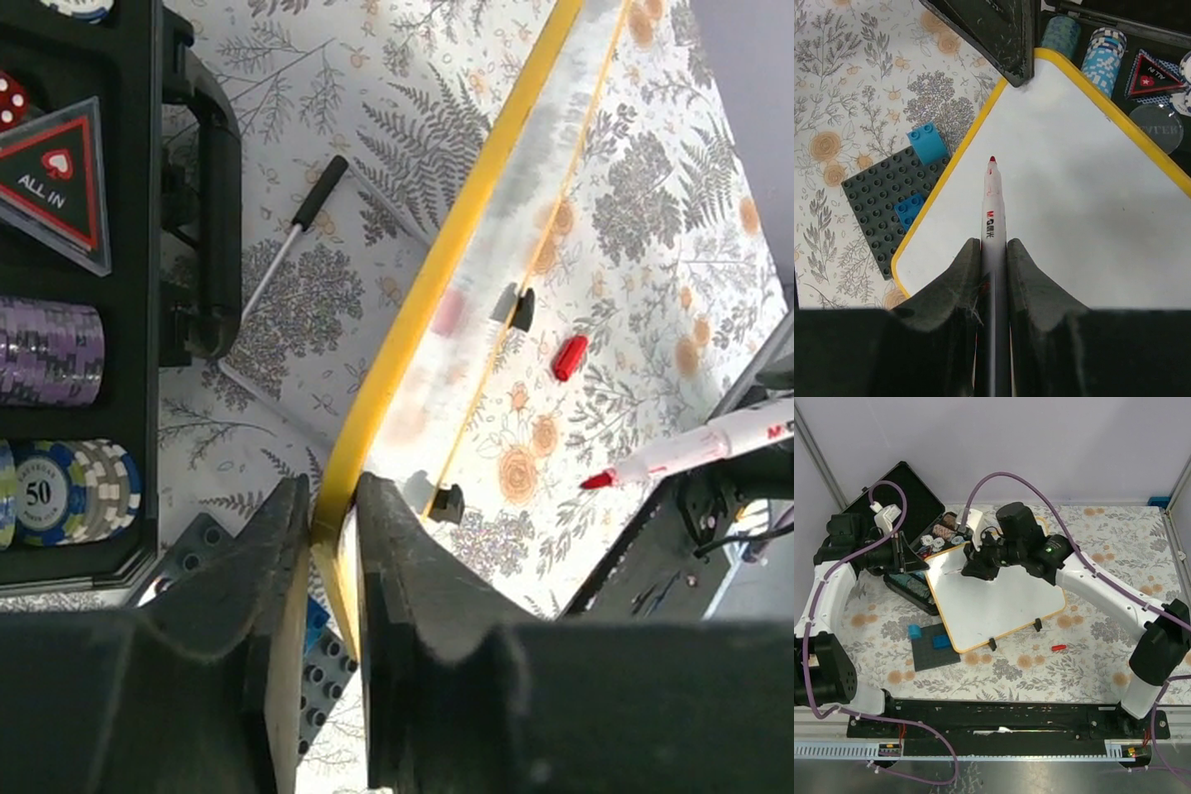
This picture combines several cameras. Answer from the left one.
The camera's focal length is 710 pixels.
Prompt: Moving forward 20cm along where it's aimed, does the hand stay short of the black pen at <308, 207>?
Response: Yes.

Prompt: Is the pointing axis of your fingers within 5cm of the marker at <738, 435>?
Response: No.

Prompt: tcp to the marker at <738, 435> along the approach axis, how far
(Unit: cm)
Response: 2.1cm.

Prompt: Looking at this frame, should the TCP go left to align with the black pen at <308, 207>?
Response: Yes.

